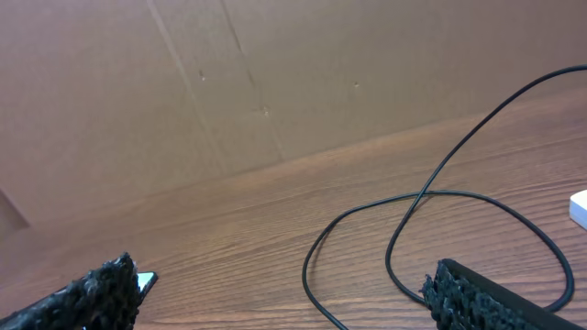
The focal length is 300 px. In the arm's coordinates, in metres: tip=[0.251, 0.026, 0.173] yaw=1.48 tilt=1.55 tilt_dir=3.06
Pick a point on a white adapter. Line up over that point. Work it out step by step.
White adapter: at (578, 209)
Where the gripper would land: below the image
Error right in the image ≈ 0.227 m
Error up in the image ≈ 0.164 m
Image right, in the arm's axes = (cos(yaw), sin(yaw)) = (cos(1.48), sin(1.48)) = (0.091, 0.996)
Image up, in the arm's axes = (-sin(yaw), cos(yaw)) = (-0.996, 0.091)
Move = error right × image right + error up × image up = 0.227 × (0.091, 0.996) + 0.164 × (-0.996, 0.091) = (-0.143, 0.241) m
Target = tip + move = (0.251, 0.026) + (-0.143, 0.241) = (0.108, 0.267) m
Length of the move = √((-0.143)² + 0.241²) = 0.280 m
Lined up to begin with (within 0.02 m)? 0.280 ≥ 0.02, so no
